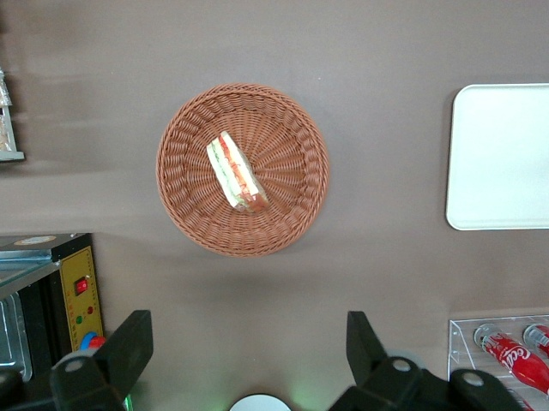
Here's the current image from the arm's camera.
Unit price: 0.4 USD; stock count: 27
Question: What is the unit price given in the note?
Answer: The unit price is 0.4 USD.

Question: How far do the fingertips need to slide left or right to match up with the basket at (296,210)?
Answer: 2.0 inches to the right

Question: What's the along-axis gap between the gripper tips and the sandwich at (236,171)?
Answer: approx. 14.5 inches

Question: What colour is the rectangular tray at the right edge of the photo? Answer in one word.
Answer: White

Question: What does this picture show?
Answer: A robot gripper is above a grey surface with a wrapped sandwich in a round wicker basket, a white tray, red-labelled bottles in a clear container and a black and yellow appliance.

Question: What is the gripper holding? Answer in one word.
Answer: Nothing

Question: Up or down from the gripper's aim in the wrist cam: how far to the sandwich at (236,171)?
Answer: 2.0 inches up

